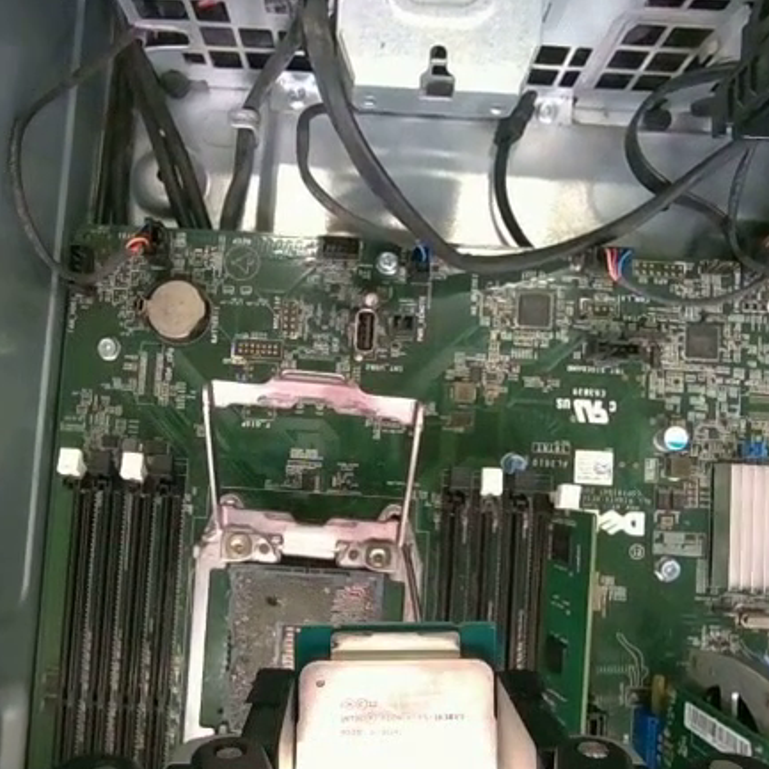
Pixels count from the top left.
1. Moving sideways at a steady speed, the perforated metal cage would exit the picture quickest by heading which way, left or right?
right
2. If the photo were flipped upside down, which of the round coin battery at pixel (174, 311) or the perforated metal cage would end up nearer the bottom edge?
the perforated metal cage
3. If the perforated metal cage and the round coin battery at pixel (174, 311) were both pushed rightward across the camera's view, which of the perforated metal cage or the round coin battery at pixel (174, 311) would be in the lead?
the perforated metal cage
